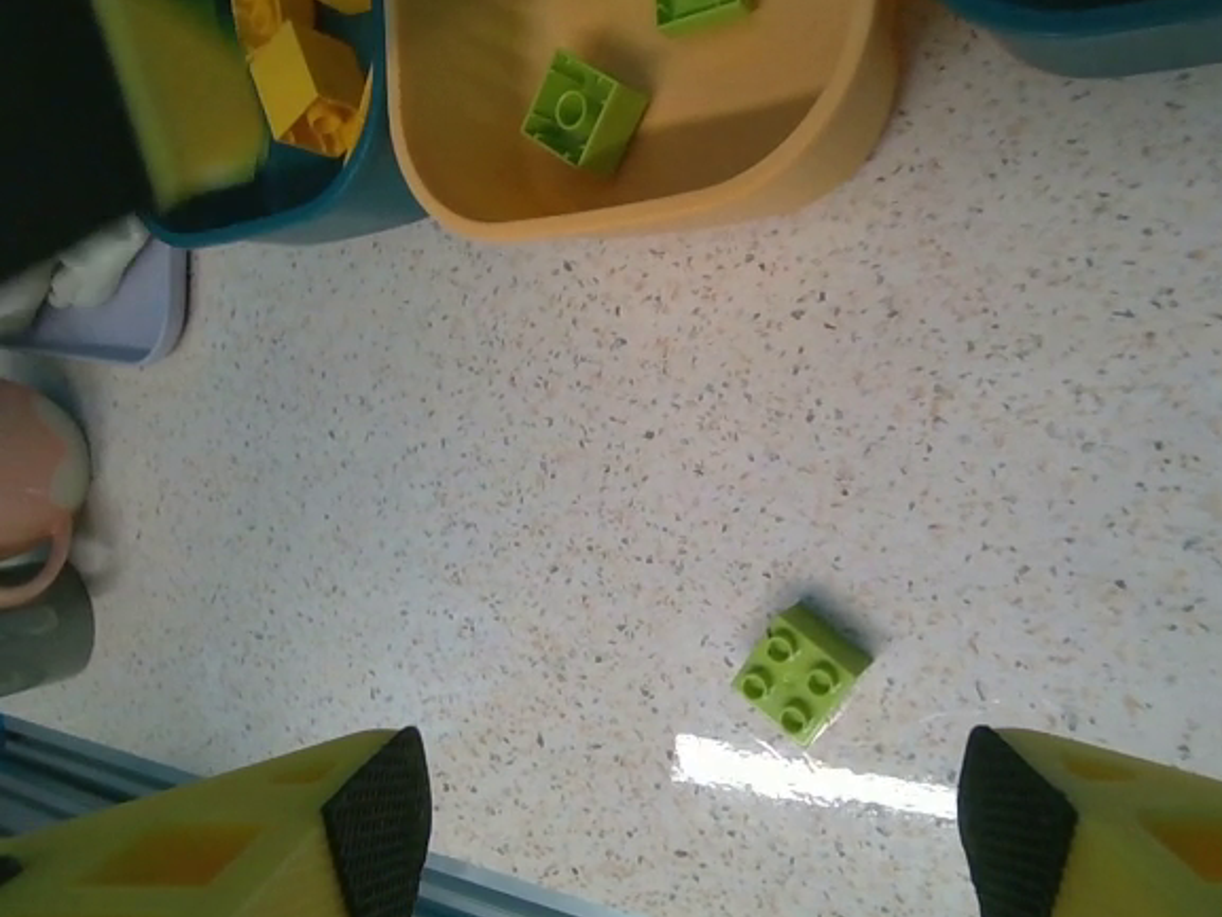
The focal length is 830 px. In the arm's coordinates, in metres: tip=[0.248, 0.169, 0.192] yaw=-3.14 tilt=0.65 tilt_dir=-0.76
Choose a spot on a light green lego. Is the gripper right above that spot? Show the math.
Light green lego: pixel (801, 672)
Spot straight below the gripper: (981, 559)
Error right in the picture ≈ -0.051 m
Error up in the picture ≈ -0.036 m
Picture right, in the arm's axes = (cos(yaw), sin(yaw)) = (cos(-3.14), sin(-3.14)) = (-1.000, -0.002)
Picture up, in the arm's axes = (-sin(yaw), cos(yaw)) = (0.002, -1.000)
Move = error right × picture right + error up × picture up = -0.051 × (-1.000, -0.002) + (-0.036) × (0.002, -1.000) = (0.051, 0.036) m
Target = tip + move = (0.248, 0.169) + (0.051, 0.036) = (0.299, 0.205) m
Length of the move = √(0.051² + 0.036²) = 0.062 m
Lined up (within 0.02 m)? 0.062 ≥ 0.02, so no
